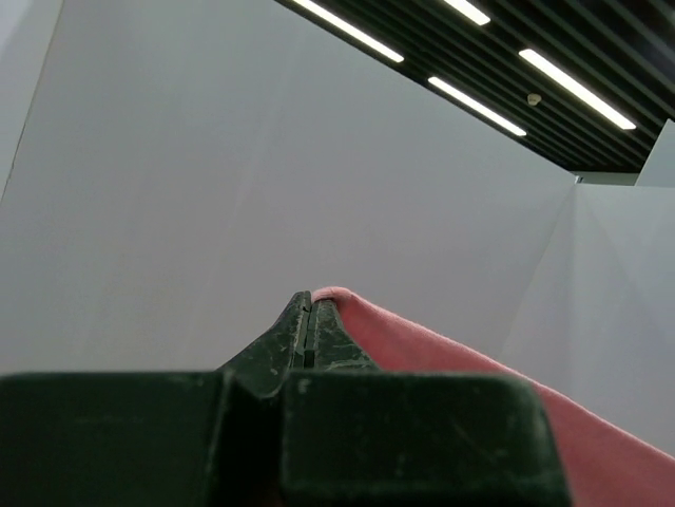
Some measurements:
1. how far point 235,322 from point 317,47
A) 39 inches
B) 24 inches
B
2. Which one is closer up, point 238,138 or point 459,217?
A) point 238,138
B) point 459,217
A
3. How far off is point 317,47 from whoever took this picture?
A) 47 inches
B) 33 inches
B
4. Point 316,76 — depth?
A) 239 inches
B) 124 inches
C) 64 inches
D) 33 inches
D
